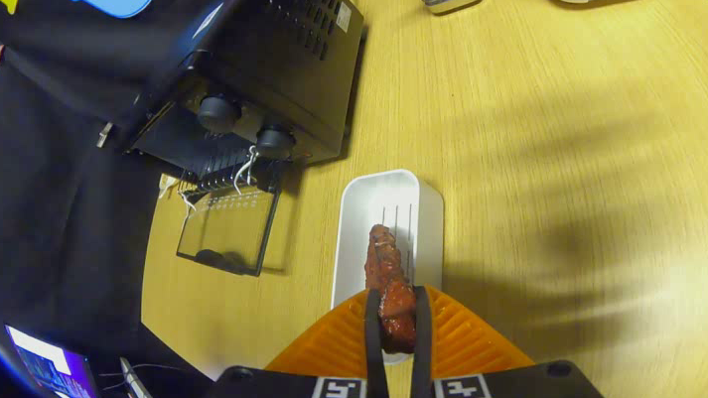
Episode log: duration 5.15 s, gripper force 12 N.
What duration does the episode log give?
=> The log gives a duration of 5.15 s.
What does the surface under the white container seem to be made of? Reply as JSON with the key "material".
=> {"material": "wood or wood-look laminate"}
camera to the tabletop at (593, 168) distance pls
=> 18.4 cm
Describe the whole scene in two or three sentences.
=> A gripper with orange fingers holds a reddish-brown, elongated item over a white rectangular container on a light wood-grain table. To the left is a black toaster oven with two knobs and its door open. Dark fabric and part of a lit screen are visible at the far left.
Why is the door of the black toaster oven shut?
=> It isn't shut; it's open.
